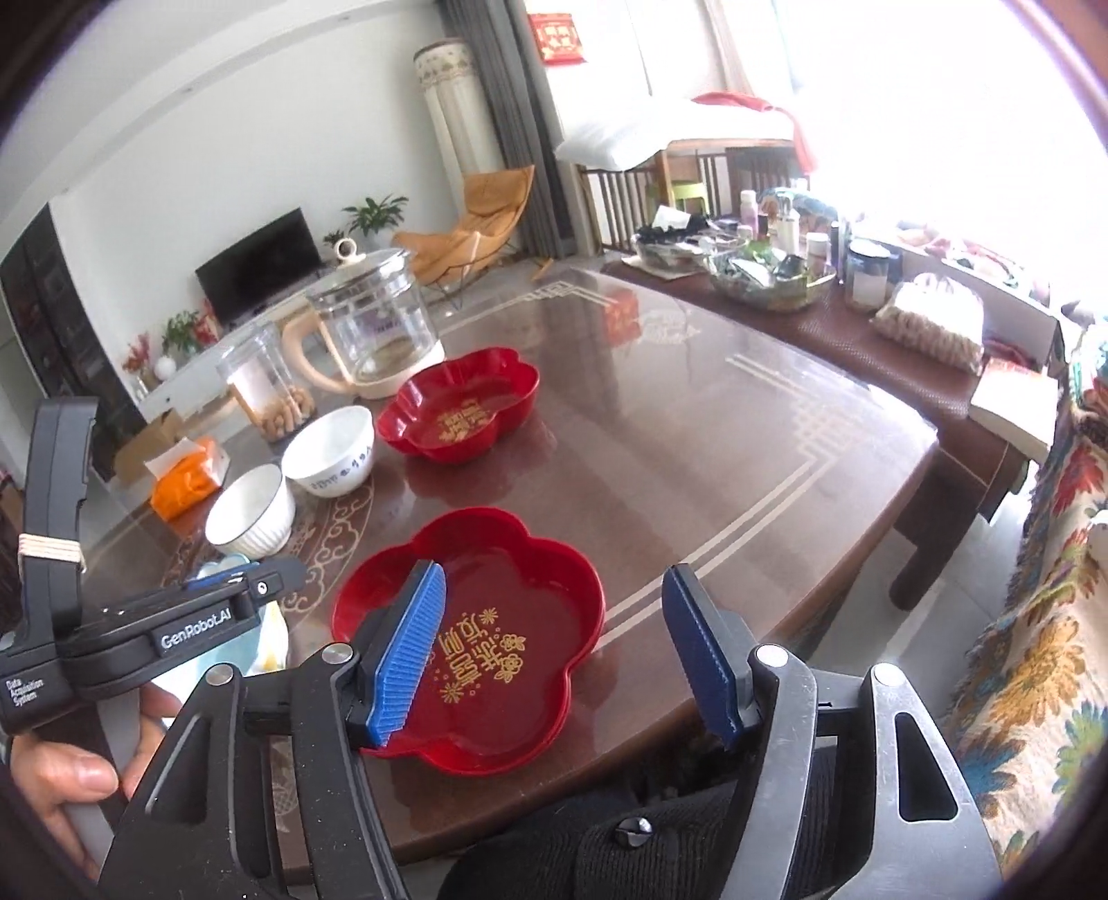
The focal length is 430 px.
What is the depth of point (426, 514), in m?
0.37
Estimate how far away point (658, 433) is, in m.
0.38
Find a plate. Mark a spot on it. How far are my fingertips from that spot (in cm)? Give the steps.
Where the fingertips would meet: pixel (551, 576), depth: about 12.9 cm
Plate: pixel (451, 410), depth: about 47.2 cm
Forward = object depth - fingertip depth = 47.2 - 12.9 = 34.3 cm
Right of the fingertips: about -10.9 cm
Down from the fingertips: about -9.0 cm
Distance = sqrt(forward^2 + right^2 + down^2) = sqrt(34.3^2 + (-10.9)^2 + (-9.0)^2) = 37.1 cm
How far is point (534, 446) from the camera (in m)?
0.40
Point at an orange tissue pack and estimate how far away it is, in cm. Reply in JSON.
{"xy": [190, 470], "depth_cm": 47.9}
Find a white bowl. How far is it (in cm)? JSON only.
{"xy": [336, 442], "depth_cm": 43.6}
